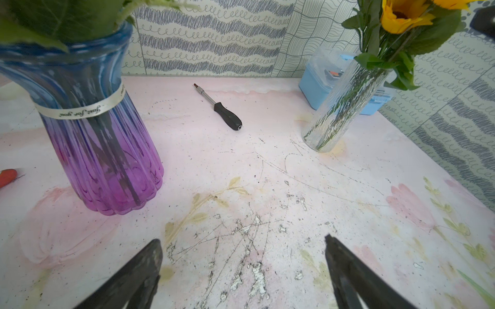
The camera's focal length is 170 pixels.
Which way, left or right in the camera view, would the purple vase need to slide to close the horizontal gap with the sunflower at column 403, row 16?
right

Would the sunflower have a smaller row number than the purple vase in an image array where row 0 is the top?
yes

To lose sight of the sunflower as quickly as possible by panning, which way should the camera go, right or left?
left

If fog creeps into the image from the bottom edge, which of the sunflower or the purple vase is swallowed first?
the purple vase

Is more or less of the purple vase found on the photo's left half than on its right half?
more

